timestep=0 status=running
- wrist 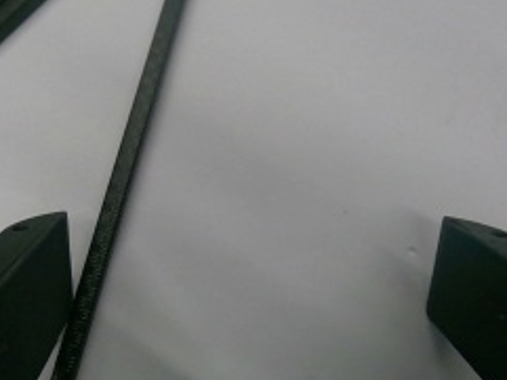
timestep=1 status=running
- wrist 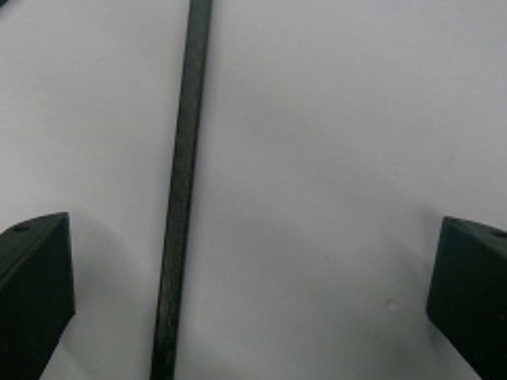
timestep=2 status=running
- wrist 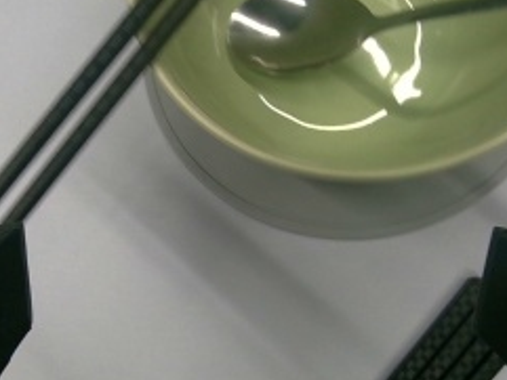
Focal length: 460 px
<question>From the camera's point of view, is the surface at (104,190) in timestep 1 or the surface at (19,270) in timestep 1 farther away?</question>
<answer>The surface at (104,190) in timestep 1.</answer>
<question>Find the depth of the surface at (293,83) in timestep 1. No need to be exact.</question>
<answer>12 cm.</answer>
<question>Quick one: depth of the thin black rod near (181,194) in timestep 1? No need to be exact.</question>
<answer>11 cm.</answer>
